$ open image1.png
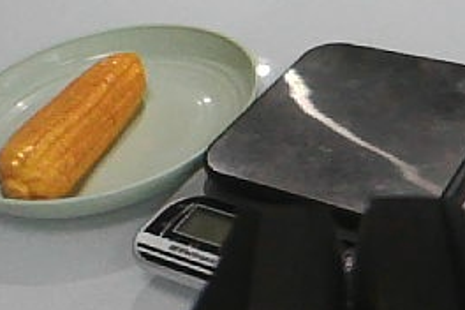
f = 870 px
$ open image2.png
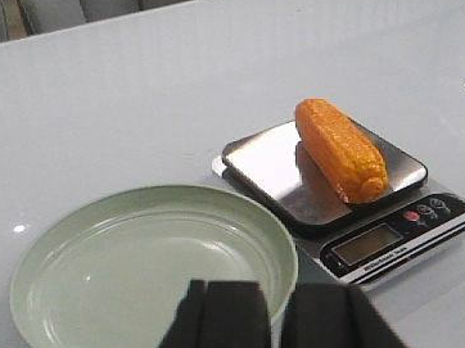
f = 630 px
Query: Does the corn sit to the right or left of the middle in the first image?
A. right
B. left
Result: B
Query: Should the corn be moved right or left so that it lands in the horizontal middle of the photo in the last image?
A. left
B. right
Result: A
